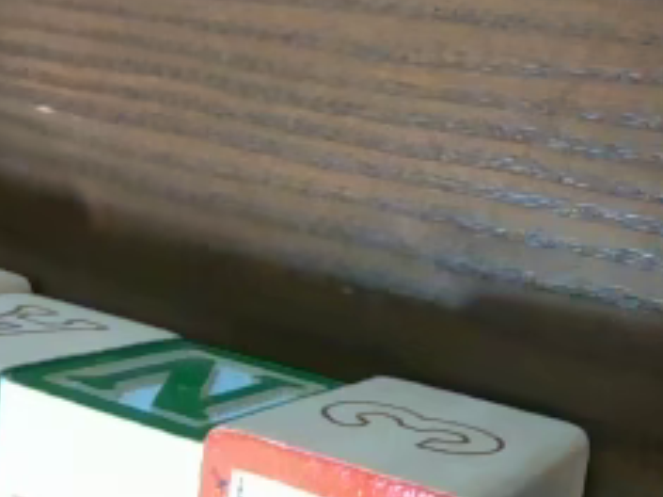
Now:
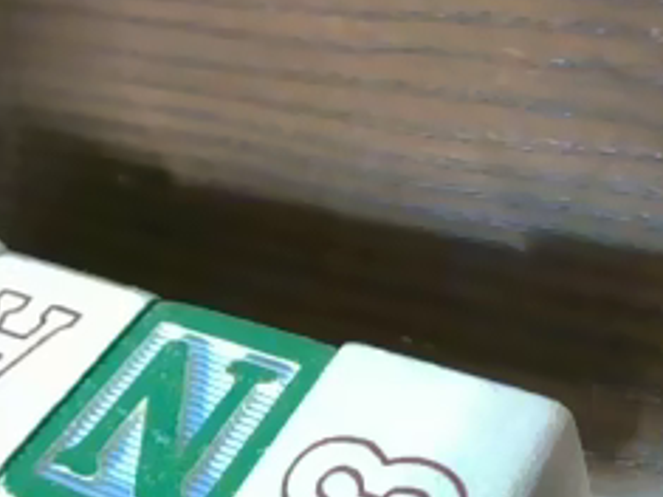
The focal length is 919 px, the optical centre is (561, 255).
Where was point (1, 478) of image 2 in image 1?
moved
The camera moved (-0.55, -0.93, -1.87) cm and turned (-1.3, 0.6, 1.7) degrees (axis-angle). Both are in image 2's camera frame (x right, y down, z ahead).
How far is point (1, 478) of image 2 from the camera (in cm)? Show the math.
Match in image 1: it moved, so can't triangulate
Depth by eye ≈ 9.9 cm
